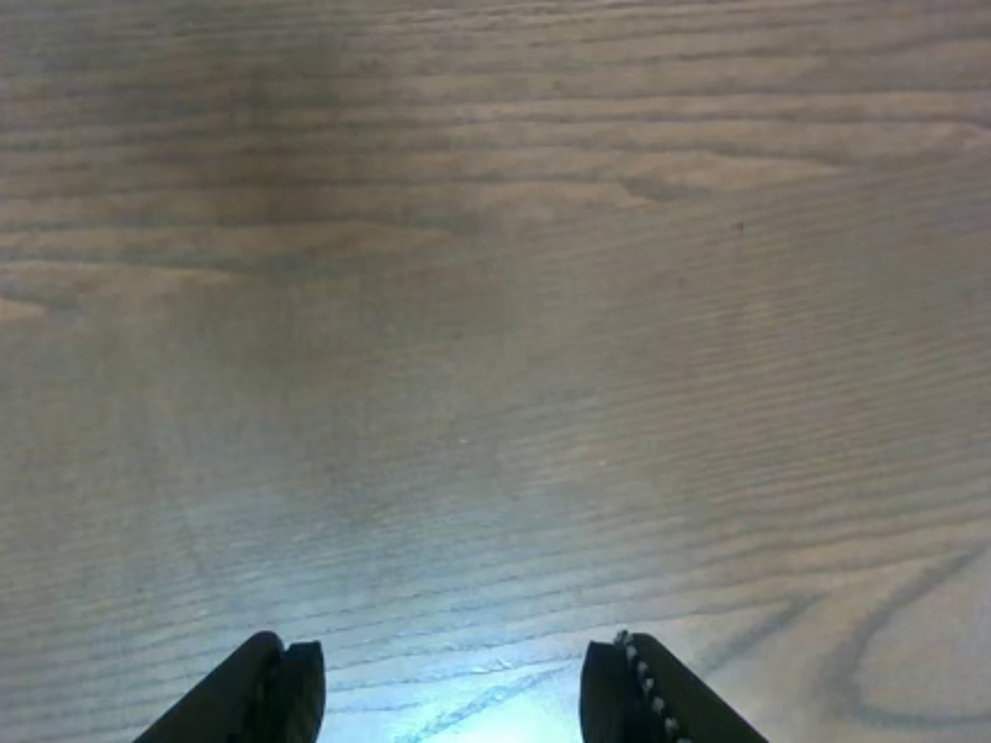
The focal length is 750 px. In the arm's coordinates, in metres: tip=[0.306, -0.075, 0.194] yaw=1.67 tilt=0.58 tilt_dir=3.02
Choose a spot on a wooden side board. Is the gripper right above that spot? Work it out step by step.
Wooden side board: at (767, 425)
Spot straight below the gripper: (376, 552)
Error right in the picture ≈ 0.167 m
Error up in the picture ≈ 0.055 m
Picture right, in the arm's axes = (cos(yaw), sin(yaw)) = (cos(1.67), sin(1.67)) = (-0.099, 0.995)
Picture up, in the arm's axes = (-sin(yaw), cos(yaw)) = (-0.995, -0.099)
Move = error right × picture right + error up × picture up = 0.167 × (-0.099, 0.995) + 0.055 × (-0.995, -0.099) = (-0.071, 0.161) m
Target = tip + move = (0.306, -0.075) + (-0.071, 0.161) = (0.235, 0.086) m
Distance to move = √((-0.071)² + 0.161²) = 0.176 m
Lined up (within 0.02 m)? 0.176 ≥ 0.02, so no
